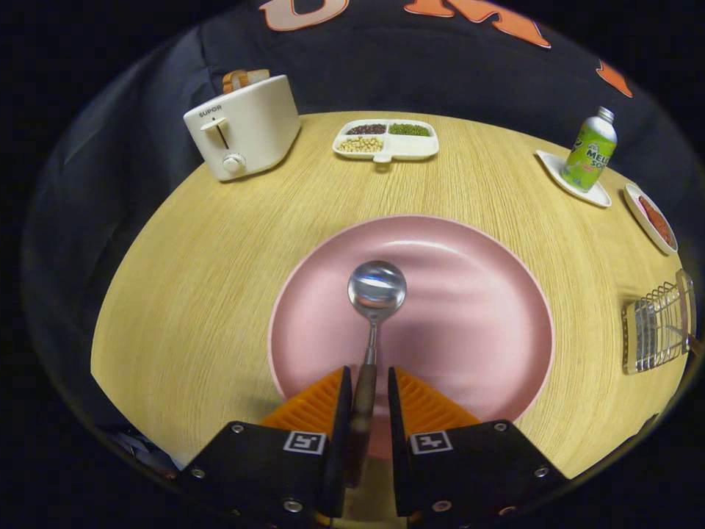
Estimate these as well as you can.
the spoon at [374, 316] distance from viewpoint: 0.181 meters
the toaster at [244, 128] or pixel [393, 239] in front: Pixel [393, 239]
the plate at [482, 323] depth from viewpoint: 0.166 meters
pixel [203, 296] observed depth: 0.226 meters
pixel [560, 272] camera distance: 0.183 meters
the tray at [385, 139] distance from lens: 0.323 meters
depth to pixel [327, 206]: 0.269 meters
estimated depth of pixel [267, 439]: 0.060 meters
